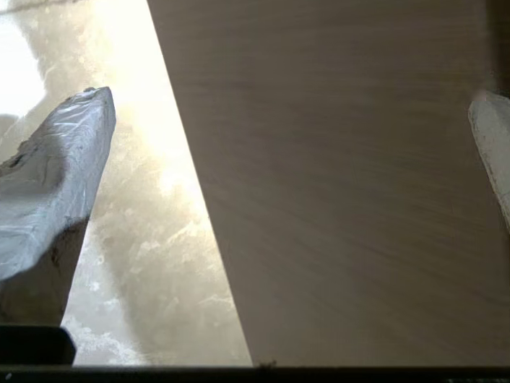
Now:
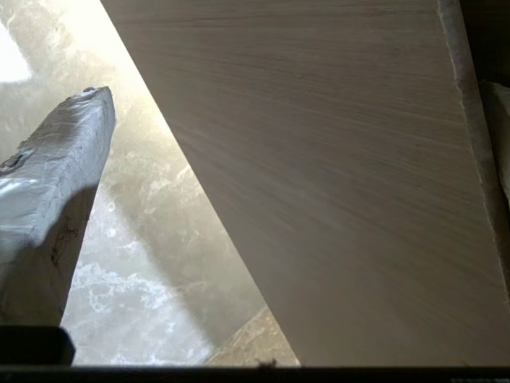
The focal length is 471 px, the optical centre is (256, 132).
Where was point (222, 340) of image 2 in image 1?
out of view
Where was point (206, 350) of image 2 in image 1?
out of view
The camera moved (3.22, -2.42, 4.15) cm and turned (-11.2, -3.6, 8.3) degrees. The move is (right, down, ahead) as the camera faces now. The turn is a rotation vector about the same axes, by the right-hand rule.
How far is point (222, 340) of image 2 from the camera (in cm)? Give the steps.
Match in image 1: out of view, so can't triangulate
Depth ≈ 62.6 cm
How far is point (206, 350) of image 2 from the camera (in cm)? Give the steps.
Match in image 1: out of view, so can't triangulate
Depth ≈ 61.8 cm
